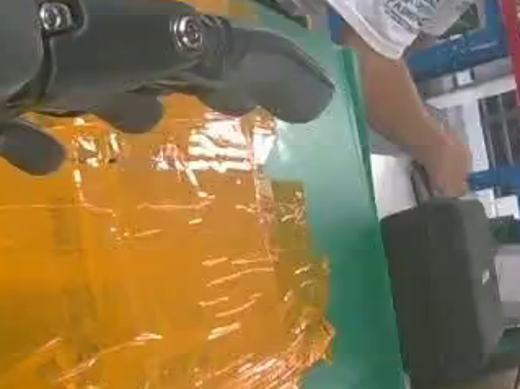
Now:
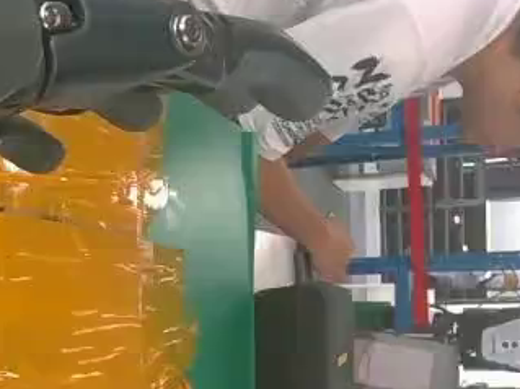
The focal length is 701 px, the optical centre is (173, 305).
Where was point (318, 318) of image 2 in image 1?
[455, 234]
